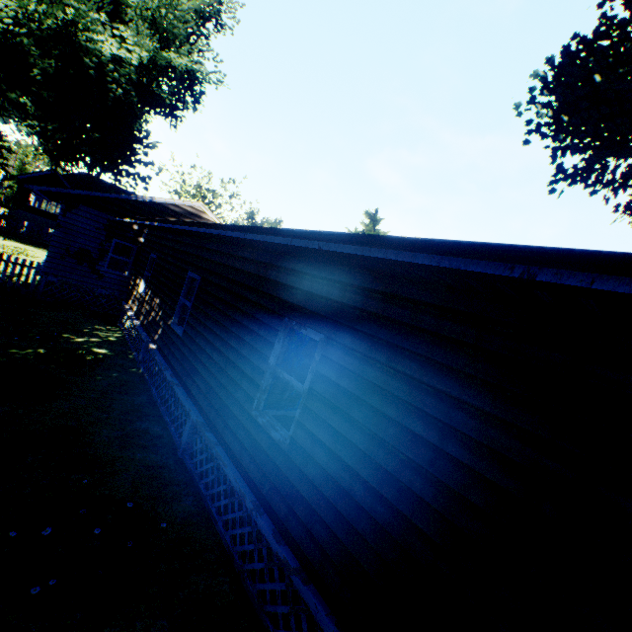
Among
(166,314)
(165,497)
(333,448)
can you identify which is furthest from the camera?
(166,314)

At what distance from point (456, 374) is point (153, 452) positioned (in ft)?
20.2

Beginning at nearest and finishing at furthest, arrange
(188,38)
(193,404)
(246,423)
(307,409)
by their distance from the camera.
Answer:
(307,409) → (246,423) → (193,404) → (188,38)

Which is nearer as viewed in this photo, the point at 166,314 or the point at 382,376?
the point at 382,376

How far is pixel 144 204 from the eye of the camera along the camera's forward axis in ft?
50.0

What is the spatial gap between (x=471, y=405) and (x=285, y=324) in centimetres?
285

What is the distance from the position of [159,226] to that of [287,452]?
19.6ft

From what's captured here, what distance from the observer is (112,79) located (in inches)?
894

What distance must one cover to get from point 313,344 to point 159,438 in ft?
13.2

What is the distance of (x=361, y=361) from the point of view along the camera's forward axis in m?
3.58

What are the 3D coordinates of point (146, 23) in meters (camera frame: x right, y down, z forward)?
(-13.71, -23.70, 25.58)

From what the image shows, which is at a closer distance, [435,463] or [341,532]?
[435,463]

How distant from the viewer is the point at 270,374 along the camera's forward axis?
16.0ft

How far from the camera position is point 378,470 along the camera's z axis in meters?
3.12

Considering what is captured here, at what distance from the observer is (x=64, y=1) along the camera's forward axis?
16.7m

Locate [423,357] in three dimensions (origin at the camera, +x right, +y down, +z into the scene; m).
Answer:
(1.03, 0.40, 3.05)

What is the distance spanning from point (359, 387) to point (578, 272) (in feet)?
8.18

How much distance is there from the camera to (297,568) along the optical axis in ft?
11.5

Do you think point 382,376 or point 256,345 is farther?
point 256,345

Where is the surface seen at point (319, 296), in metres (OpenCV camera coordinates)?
(0.05, -0.27, 4.38)

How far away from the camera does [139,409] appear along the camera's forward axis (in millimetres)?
7777

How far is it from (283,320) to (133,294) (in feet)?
35.9

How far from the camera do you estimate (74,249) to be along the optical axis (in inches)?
554
